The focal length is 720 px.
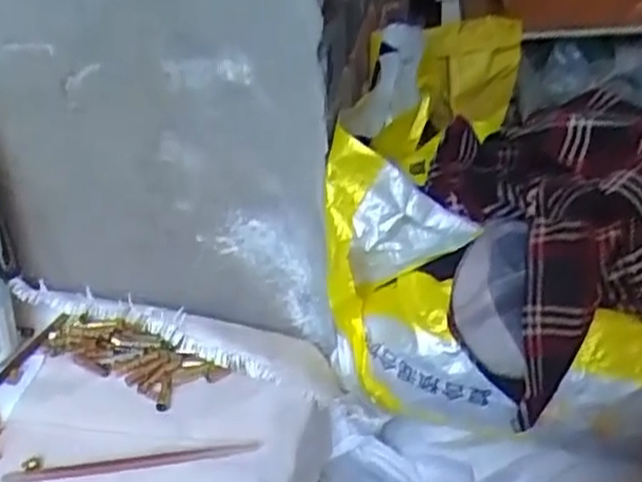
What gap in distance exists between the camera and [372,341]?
23.85 inches

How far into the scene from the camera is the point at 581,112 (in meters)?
0.583

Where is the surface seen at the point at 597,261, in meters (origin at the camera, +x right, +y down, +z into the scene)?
(0.192, 0.014, 0.520)

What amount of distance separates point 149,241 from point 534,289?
0.301 metres

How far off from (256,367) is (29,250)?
0.707ft

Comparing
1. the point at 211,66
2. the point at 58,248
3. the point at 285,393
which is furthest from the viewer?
the point at 58,248

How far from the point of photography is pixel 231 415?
1.739 feet

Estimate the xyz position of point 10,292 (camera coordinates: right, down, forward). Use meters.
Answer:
(-0.251, 0.042, 0.572)

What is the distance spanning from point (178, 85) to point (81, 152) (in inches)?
3.96

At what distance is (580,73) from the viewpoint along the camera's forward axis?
2552 mm

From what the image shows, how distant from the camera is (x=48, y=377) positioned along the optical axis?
22.61 inches

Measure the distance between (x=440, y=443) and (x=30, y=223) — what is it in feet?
1.287

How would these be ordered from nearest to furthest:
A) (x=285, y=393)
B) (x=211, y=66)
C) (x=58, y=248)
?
(x=211, y=66) < (x=285, y=393) < (x=58, y=248)

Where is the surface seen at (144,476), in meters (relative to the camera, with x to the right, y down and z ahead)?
(-0.119, 0.158, 0.481)

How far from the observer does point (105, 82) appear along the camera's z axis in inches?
19.00

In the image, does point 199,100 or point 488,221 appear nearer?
point 199,100

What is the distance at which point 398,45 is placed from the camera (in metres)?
0.783

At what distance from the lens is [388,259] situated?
0.577 metres

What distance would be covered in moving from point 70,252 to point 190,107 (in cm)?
17.3

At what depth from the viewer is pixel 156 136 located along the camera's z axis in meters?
0.524

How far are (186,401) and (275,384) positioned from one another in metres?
0.072

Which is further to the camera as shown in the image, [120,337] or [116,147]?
[120,337]

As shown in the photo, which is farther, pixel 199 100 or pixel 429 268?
pixel 429 268
